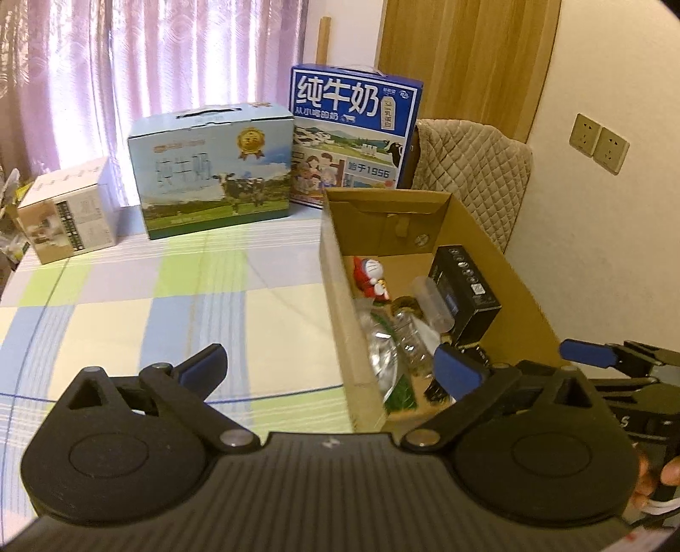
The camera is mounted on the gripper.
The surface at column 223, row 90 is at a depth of 1175 millimeters.
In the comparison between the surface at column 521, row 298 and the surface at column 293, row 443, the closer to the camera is the surface at column 293, row 443.
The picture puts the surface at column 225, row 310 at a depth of 428 millimeters.
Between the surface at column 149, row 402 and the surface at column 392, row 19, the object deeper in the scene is the surface at column 392, row 19.
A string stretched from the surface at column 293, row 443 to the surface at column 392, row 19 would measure 676 millimeters.
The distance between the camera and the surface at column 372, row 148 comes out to 525 millimeters.
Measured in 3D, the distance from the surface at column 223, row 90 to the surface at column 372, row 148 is 1028 millimeters.
